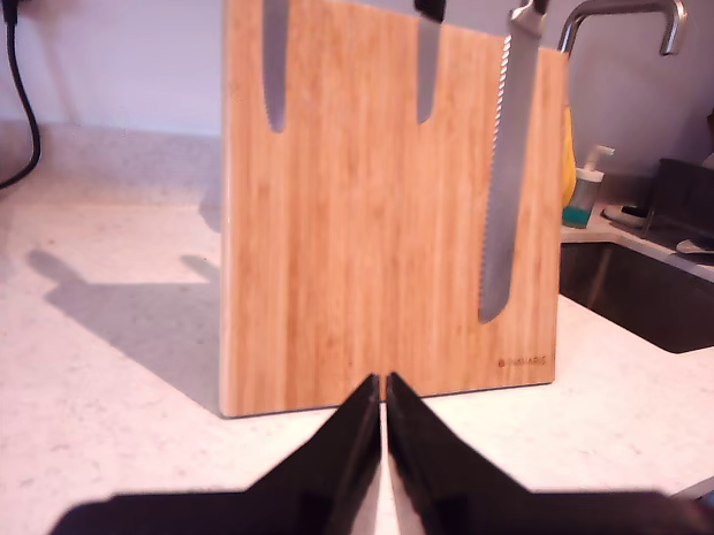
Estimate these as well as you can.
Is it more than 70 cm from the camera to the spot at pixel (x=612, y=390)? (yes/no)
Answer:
no
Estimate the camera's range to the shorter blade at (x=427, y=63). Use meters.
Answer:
0.381 m
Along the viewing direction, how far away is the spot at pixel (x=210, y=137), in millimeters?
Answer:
753 mm
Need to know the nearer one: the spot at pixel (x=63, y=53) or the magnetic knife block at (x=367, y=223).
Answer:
the magnetic knife block at (x=367, y=223)
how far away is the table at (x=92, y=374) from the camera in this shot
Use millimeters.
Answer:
361 mm
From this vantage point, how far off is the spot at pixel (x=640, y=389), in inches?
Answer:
18.5 in
